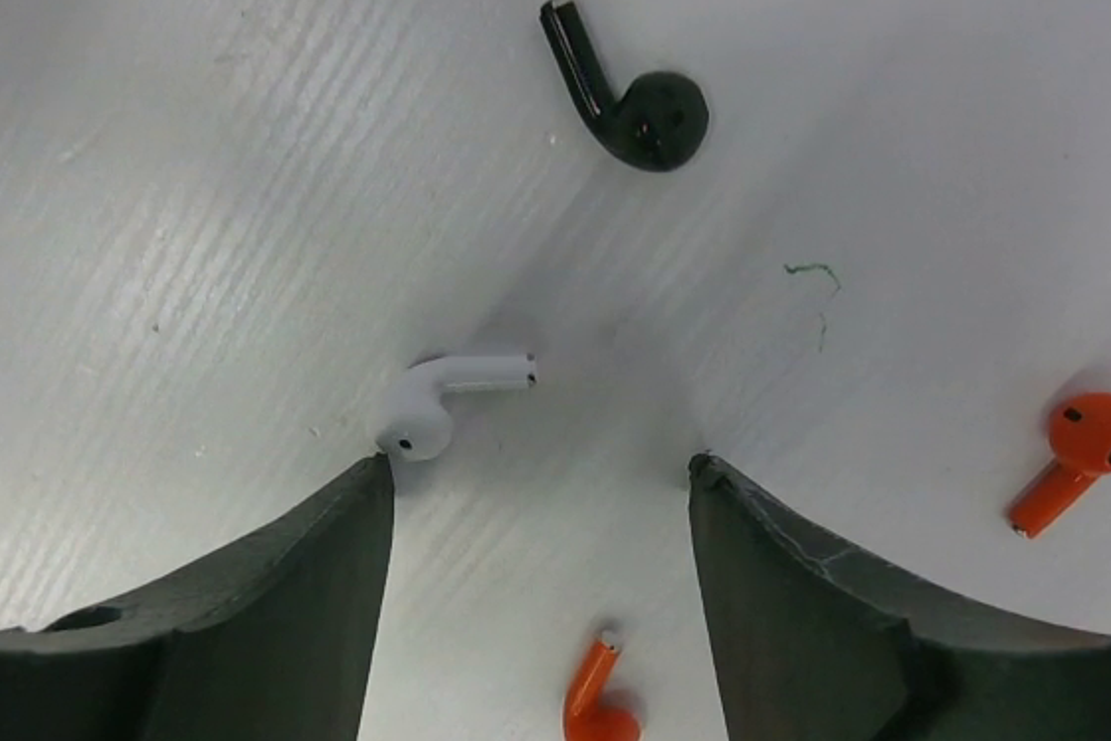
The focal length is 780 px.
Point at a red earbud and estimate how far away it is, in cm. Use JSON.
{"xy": [601, 732], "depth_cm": 16.5}
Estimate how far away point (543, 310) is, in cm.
14.1
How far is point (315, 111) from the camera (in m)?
0.129
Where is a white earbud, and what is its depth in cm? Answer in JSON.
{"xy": [416, 428], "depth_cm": 14.8}
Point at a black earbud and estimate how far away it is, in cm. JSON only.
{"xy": [654, 127], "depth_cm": 12.1}
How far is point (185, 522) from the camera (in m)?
0.156
